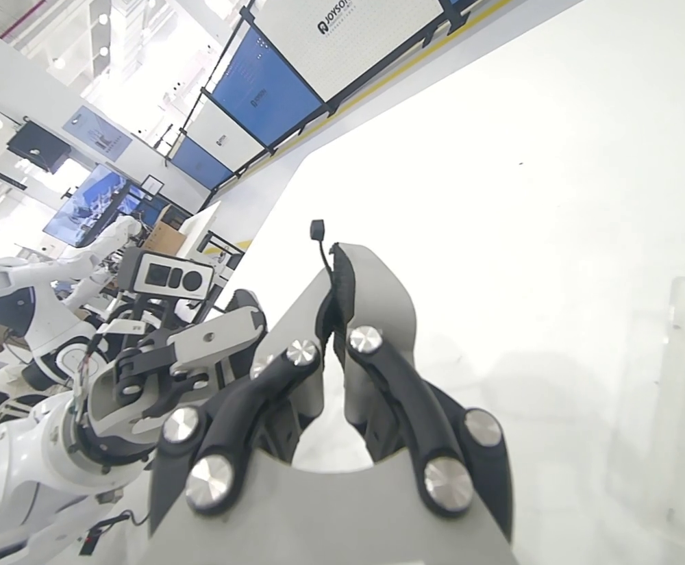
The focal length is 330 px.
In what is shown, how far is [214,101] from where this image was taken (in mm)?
3523

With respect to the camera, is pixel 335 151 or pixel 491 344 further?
pixel 335 151

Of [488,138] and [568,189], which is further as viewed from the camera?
[488,138]

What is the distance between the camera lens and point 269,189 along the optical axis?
3221mm

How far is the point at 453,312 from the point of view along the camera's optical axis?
0.786 ft

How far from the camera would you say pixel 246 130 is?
12.276 ft

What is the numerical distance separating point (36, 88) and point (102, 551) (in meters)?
4.86

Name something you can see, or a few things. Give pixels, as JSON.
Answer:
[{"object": "zip tie", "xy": [322, 246]}]

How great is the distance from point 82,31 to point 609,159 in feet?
20.73

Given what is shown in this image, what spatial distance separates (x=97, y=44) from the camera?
164.19 inches

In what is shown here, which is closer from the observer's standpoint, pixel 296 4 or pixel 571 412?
pixel 571 412

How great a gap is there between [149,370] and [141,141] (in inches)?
212.13

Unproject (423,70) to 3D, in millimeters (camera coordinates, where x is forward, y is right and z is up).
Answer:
(1968, 542, 1394)

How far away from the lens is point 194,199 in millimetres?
4771

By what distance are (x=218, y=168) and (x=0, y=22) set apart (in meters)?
2.79

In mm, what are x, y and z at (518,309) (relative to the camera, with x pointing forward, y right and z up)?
(205, 117, -17)

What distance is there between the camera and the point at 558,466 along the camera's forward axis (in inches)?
6.05

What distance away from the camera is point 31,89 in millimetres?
3527
